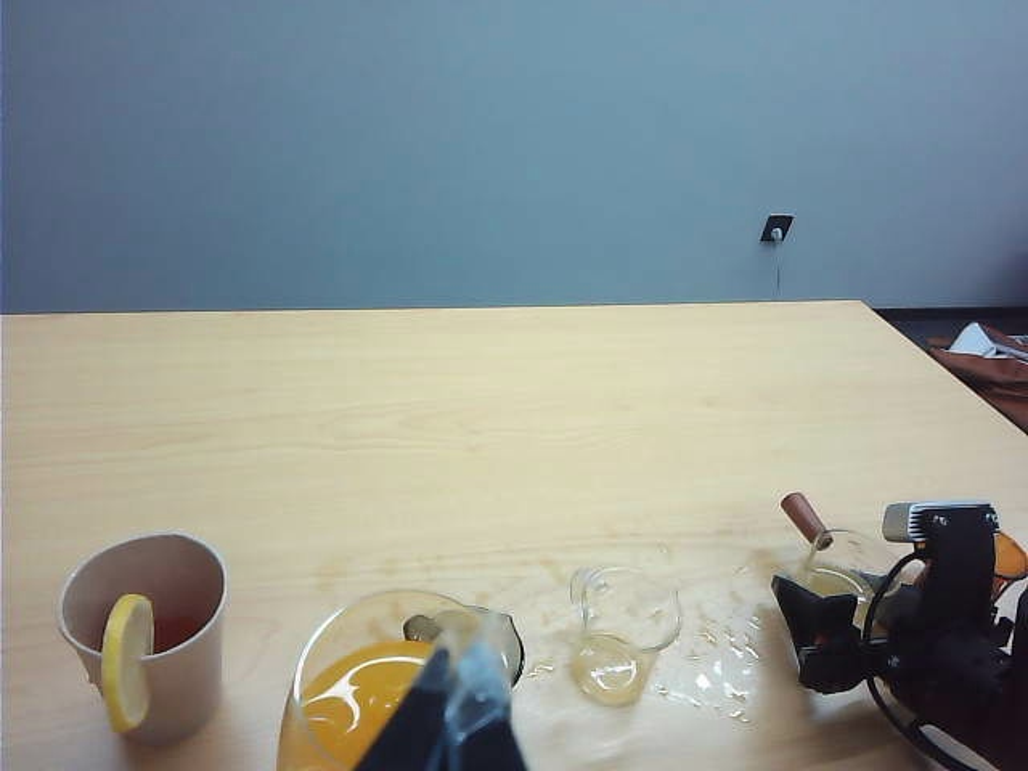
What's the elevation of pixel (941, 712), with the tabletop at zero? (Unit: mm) Pixel (941, 712) is 74 millimetres above the tabletop.
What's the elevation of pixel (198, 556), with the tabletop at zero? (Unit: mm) Measured up from the tabletop, pixel (198, 556) is at 85 millimetres.
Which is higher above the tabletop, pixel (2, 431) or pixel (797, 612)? Of pixel (2, 431) and pixel (797, 612), pixel (797, 612) is higher.
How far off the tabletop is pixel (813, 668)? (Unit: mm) Relative to the tabletop, the height of pixel (813, 668) is 51 millimetres.
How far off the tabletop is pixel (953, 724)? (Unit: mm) Measured up from the tabletop, pixel (953, 724) is at 74 millimetres.
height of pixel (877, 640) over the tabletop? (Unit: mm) Pixel (877, 640) is 67 millimetres above the tabletop.
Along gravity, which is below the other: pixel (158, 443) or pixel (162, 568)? Of pixel (158, 443) and pixel (162, 568), pixel (158, 443) is lower.
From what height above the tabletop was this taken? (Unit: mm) The camera is 403 millimetres above the tabletop.
